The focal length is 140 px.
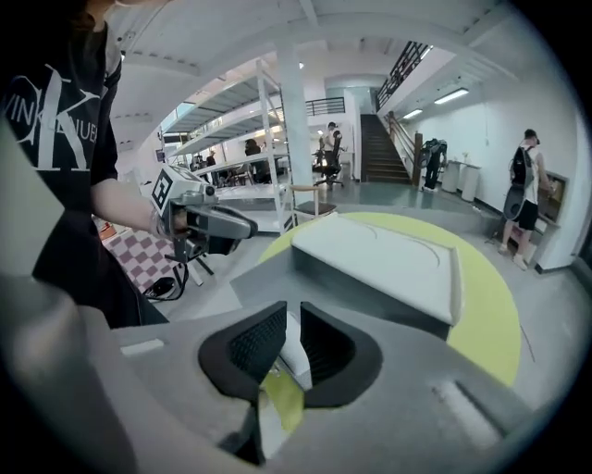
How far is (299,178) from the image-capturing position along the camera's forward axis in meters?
1.798

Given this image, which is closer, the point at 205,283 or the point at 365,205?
the point at 205,283

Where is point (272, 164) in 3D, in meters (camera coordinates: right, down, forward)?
(-0.206, -0.698, 1.311)

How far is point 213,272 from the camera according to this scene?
1.351 meters

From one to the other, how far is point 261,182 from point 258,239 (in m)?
1.419

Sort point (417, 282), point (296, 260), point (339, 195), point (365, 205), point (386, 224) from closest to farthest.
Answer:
point (417, 282), point (296, 260), point (386, 224), point (365, 205), point (339, 195)

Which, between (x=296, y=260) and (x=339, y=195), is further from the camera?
(x=339, y=195)

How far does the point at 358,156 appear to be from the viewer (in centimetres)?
303.7

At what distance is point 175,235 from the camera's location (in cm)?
19.2

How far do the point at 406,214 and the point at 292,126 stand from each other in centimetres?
192.6

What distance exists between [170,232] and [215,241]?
8.1 cm

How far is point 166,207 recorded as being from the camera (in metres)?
0.172

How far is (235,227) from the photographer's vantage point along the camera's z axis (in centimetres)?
19.2

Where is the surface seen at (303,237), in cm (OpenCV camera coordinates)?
(1.9, 0.6, 24.0)

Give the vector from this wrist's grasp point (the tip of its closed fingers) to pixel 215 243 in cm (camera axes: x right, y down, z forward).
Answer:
(-13.9, -3.4, 13.9)

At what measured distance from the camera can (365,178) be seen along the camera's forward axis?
3.249m

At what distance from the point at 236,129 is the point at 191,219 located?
75.35 inches

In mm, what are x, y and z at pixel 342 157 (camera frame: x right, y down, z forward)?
(1517, -2323, 3836)

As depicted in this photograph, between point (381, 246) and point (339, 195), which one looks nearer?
point (381, 246)

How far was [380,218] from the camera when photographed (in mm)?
454

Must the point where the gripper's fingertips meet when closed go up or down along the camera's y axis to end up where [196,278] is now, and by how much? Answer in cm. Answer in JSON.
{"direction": "down", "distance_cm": 40.1}

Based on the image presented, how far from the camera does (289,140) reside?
1581 millimetres

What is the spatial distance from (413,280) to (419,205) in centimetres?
241.7

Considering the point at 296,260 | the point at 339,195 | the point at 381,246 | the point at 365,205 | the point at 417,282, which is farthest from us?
the point at 339,195

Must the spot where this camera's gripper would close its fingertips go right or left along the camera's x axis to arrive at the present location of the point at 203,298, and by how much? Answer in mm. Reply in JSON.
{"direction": "left", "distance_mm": 819}

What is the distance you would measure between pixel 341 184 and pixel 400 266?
3260mm

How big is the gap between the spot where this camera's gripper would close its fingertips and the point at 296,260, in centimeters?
14.7
